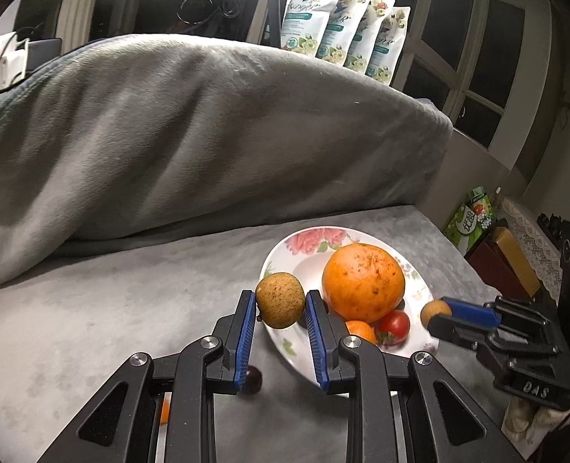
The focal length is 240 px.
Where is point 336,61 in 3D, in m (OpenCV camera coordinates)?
(0.097, -0.315, 0.349)

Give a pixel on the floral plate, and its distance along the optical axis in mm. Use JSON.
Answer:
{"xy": [282, 250], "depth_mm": 216}

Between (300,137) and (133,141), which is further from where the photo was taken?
(300,137)

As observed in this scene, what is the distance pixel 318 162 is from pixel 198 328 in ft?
0.677

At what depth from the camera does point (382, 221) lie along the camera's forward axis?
348mm

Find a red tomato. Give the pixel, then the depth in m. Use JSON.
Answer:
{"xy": [392, 324], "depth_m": 0.177}

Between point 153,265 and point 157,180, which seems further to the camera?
point 153,265

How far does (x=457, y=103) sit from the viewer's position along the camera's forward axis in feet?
4.224

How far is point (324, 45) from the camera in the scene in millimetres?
333

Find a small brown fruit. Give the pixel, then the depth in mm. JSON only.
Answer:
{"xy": [280, 299], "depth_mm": 115}

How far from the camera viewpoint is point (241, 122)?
0.596ft

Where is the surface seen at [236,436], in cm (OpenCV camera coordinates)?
(-3.2, 13.8, 11.2)

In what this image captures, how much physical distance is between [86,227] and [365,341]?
0.238 metres

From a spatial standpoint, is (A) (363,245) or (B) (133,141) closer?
(B) (133,141)

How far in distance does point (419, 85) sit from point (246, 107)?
1.565 meters

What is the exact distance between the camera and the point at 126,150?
144 mm

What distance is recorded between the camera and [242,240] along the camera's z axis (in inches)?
9.97

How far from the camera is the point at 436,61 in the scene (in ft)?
3.308

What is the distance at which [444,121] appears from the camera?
311 mm

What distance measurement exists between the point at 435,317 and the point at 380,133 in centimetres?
23.2
